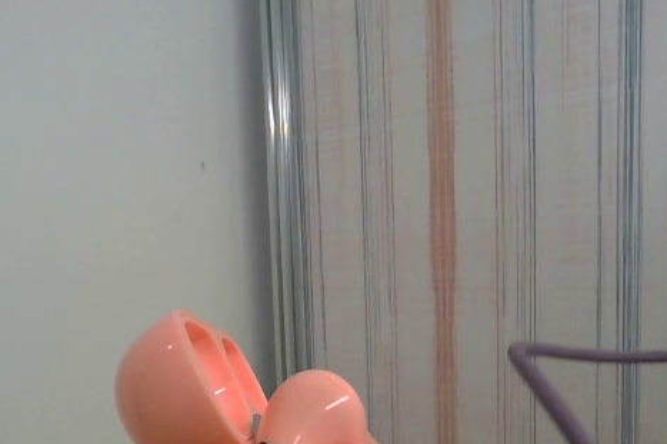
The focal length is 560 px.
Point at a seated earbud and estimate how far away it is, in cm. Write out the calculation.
Pixel: (313, 420)
Edges: (262, 421), (366, 421)
Span in pixels = 366 - 262 = 104 px
Physical span ~ 1.4 cm
Depth = focal length * physical span / span in pixels = 560 * 1.4 / 104 = 7.5 cm
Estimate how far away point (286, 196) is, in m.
0.88
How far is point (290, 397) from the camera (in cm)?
7.4
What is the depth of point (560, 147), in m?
0.68
